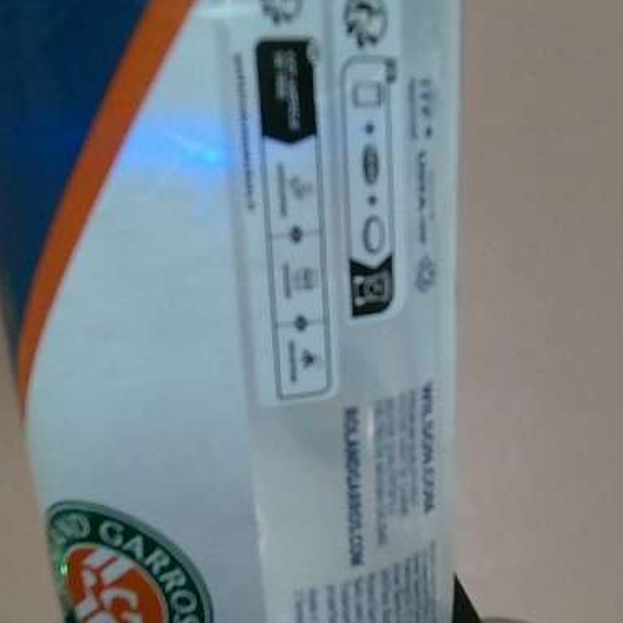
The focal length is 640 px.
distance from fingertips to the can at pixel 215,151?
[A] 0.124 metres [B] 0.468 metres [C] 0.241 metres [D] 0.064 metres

A

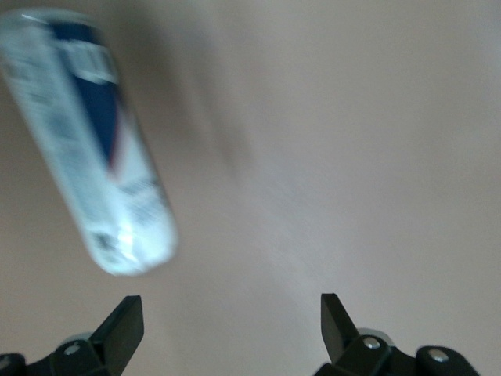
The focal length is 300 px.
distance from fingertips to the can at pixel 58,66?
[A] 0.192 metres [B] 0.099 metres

A

